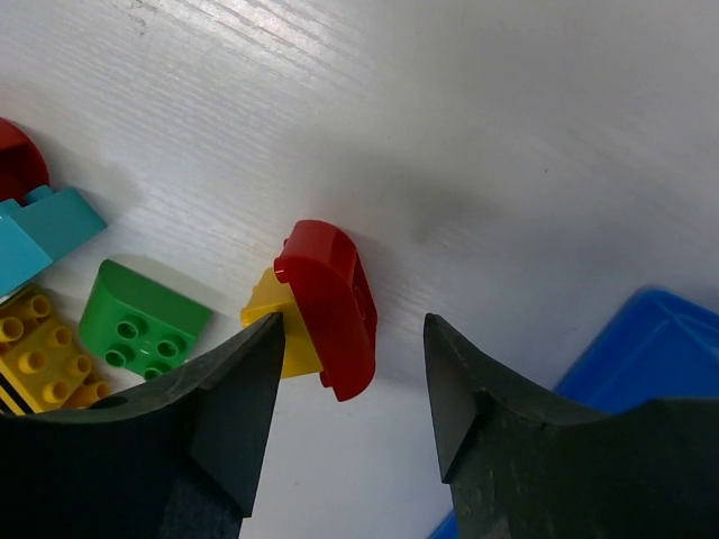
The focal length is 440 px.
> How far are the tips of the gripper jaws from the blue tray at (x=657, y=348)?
11.2 centimeters.
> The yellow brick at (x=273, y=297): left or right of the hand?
Left.
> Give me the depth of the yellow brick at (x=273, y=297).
15.4 centimeters.
